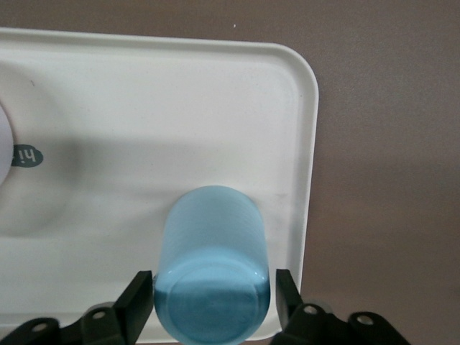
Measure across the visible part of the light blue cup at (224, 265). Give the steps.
Physical size ≈ 5.4 cm
Opposite edges: (159, 265), (268, 265)
Size in pixels = 268 − 159 = 109 px
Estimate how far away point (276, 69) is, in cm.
18.6
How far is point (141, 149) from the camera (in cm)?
19.1
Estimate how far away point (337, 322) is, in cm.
11.0
